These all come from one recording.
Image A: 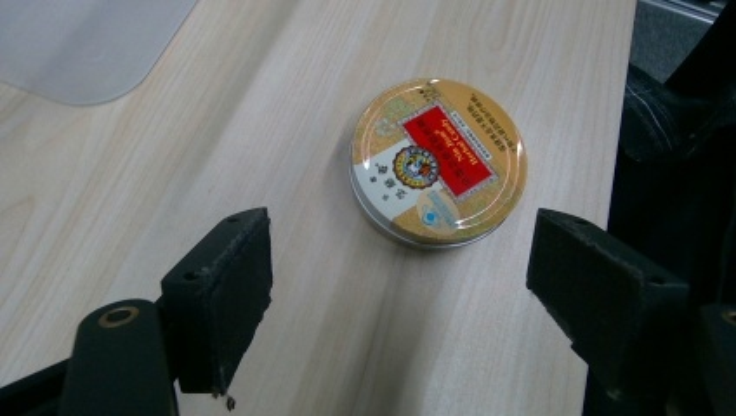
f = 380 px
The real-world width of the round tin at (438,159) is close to 6.9 cm.
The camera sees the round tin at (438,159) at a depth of 14.7 cm.
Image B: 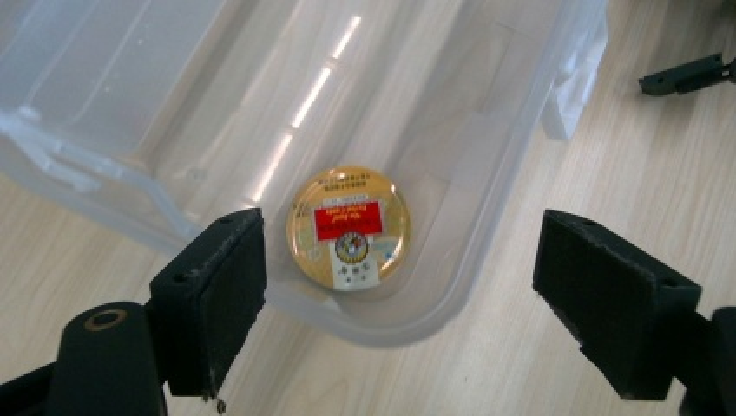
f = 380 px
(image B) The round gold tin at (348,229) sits 20.9 cm from the camera.
